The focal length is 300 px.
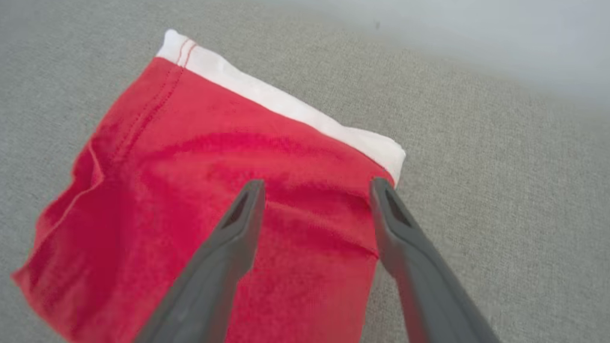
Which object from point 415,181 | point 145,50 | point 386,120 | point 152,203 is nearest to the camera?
point 152,203

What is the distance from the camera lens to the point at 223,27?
260 mm

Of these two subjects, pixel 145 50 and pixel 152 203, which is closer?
pixel 152 203

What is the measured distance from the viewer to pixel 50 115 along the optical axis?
0.719ft

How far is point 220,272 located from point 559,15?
411 mm

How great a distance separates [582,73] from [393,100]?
0.953ft

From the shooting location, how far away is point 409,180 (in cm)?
19.1

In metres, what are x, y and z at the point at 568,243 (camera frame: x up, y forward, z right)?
(-0.046, 0.171, 0.170)

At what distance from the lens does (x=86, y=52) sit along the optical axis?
0.246 meters

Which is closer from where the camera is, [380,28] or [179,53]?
[179,53]

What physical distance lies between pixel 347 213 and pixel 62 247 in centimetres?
13.4

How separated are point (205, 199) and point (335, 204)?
67mm

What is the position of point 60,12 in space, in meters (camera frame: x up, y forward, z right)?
(0.143, 0.271, -0.219)

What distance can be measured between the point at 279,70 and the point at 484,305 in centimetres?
21.5

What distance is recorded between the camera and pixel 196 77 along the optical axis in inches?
6.71

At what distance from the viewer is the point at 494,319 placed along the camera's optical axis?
0.154 metres

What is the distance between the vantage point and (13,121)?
0.718 feet

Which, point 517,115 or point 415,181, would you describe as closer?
point 415,181

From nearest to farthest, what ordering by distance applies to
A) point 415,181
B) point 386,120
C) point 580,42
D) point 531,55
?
point 415,181, point 386,120, point 580,42, point 531,55

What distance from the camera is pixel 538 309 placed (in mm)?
155

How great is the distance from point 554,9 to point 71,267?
454 millimetres

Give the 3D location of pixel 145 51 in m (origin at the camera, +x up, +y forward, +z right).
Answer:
(0.097, 0.245, -0.128)

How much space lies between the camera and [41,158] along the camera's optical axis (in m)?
0.205
